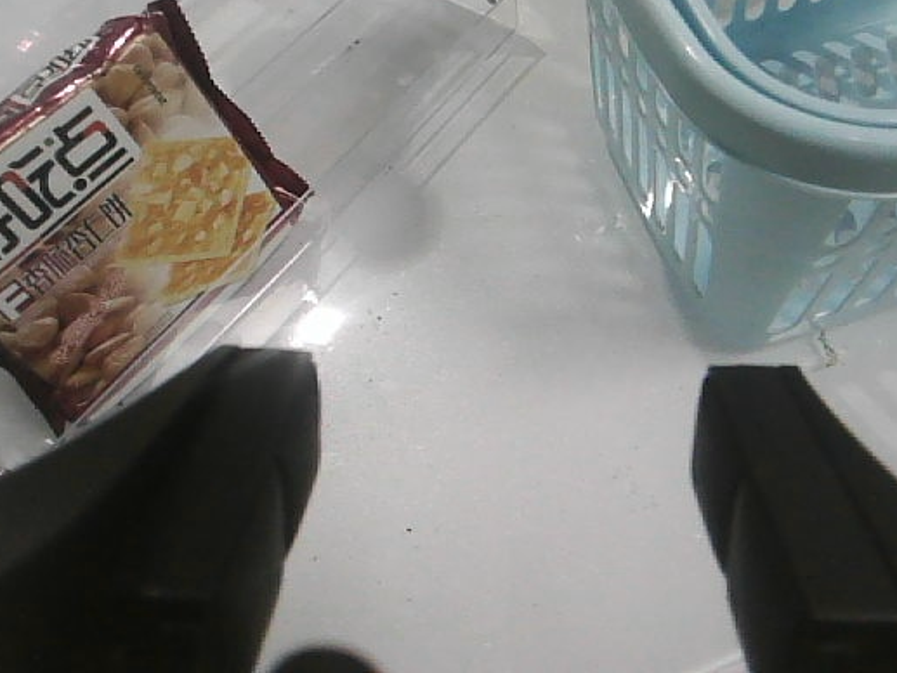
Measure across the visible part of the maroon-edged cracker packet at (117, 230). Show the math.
Real span ≈ 11.2 cm
Edge pixels: (8, 97), (186, 313)
Span in pixels = √((186 − 8)² + (313 − 97)²) = 280 px
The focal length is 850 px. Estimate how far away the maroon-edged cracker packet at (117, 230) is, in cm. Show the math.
Depth = focal length × real span / span in pixels = 850 × 11.2 / 280 = 34.0 cm
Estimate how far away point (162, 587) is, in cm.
7.3
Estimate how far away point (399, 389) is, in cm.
38.1
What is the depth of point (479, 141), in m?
0.461
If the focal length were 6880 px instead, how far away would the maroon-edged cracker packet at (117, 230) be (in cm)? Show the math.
Depth = focal length × real span / span in pixels = 6880 × 11.2 / 280 = 275.2 cm
